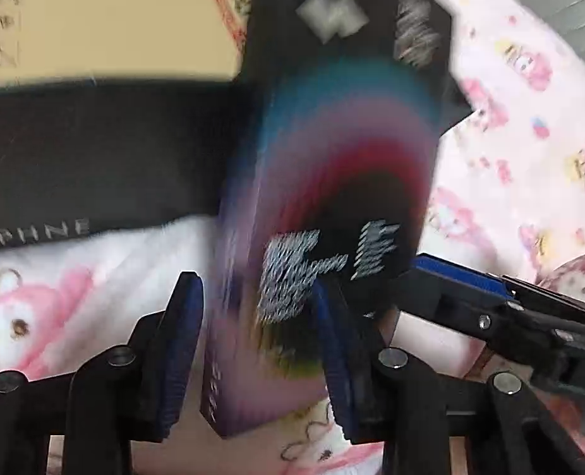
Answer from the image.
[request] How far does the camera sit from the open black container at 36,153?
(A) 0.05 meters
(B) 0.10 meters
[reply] (B)
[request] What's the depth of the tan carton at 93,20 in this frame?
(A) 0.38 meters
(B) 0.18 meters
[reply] (B)
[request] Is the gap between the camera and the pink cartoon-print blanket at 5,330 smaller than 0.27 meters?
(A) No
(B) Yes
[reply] (B)
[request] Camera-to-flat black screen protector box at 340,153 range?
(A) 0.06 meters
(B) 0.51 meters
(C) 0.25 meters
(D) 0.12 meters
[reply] (D)
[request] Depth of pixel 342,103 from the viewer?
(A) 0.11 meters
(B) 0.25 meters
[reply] (A)
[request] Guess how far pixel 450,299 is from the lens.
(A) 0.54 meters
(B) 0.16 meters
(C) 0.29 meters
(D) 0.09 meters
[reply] (B)
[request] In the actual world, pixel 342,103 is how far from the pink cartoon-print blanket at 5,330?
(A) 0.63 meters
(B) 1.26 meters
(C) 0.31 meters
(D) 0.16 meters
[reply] (D)
